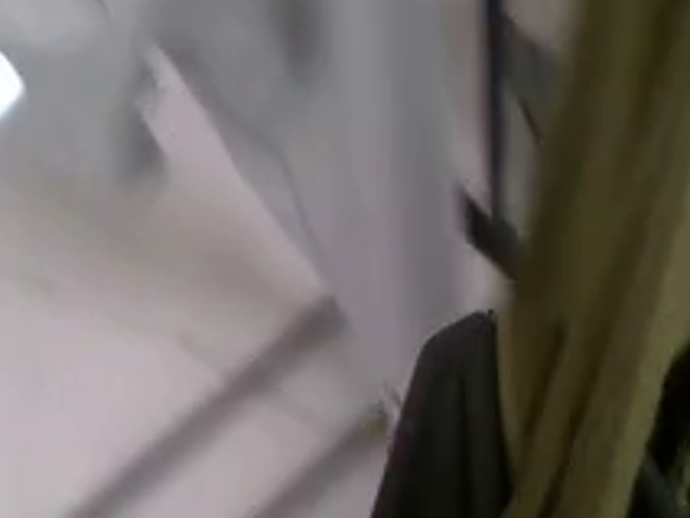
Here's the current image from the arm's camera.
How far does the point at (x=37, y=337) lie from the point of view of this shot? Roughly is fine.
1.3 meters.
Distance of the point at (x=180, y=177) from the lens? Roughly is fine.
1.4 meters.
Depth reading at the point at (x=180, y=131)? Roughly is fine.
1.4 meters.
In this picture, how far from the camera is the point at (x=43, y=180)? Roughly is fine.
1.4 meters.
